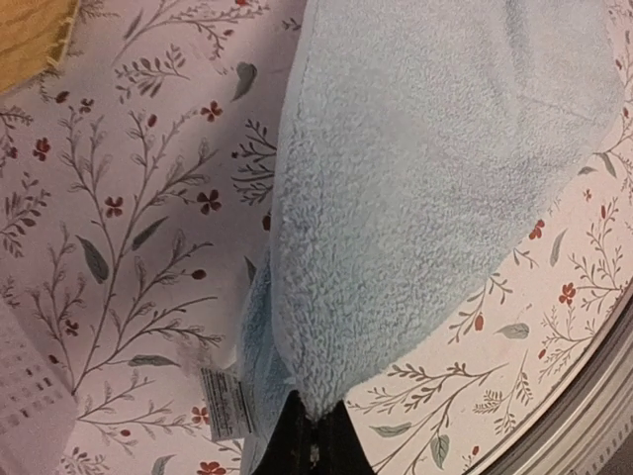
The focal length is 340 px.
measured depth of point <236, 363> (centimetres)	18.5
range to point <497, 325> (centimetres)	19.8
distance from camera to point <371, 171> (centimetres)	17.5
